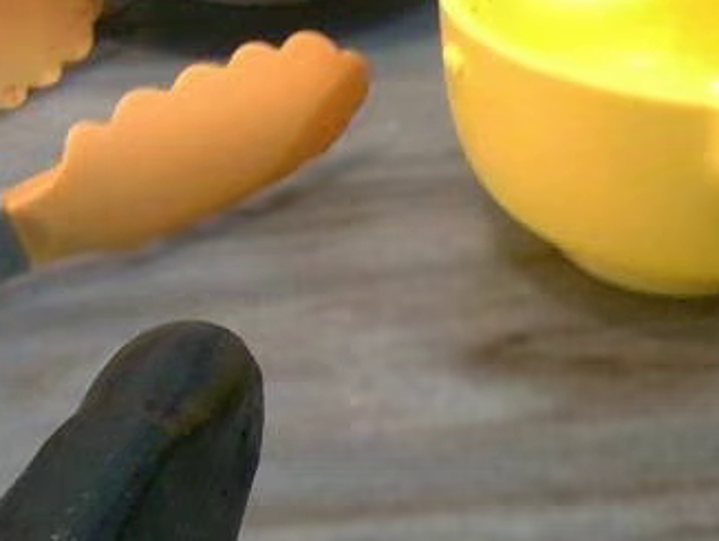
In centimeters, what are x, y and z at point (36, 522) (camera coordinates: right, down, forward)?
(-2.3, 1.8, 6.8)

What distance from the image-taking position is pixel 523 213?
0.567 feet

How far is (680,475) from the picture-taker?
0.143 m

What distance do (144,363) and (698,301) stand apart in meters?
0.125

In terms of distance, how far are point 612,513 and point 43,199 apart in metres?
0.122

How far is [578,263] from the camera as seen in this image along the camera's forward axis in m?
0.182

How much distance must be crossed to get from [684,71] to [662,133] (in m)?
0.087

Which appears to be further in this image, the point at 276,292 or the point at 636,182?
the point at 276,292

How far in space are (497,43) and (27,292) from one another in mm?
108

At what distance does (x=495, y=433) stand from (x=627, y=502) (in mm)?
26

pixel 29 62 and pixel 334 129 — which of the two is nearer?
pixel 334 129

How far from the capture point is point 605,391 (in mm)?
160

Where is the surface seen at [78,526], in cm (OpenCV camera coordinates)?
(-2.0, 1.8, 6.7)

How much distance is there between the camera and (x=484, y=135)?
16.8cm

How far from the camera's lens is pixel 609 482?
0.144 meters

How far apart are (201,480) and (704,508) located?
3.58 inches

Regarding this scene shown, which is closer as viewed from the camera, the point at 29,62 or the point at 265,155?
the point at 265,155

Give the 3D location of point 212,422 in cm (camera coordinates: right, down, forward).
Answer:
(-1.3, 1.4, 8.5)

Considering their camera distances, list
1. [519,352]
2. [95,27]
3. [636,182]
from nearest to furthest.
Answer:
[636,182] < [519,352] < [95,27]

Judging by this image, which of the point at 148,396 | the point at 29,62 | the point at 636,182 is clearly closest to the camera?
the point at 148,396

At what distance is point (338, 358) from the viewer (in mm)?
173

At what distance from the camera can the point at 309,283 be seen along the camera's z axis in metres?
0.191

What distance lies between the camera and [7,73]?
25.1 cm
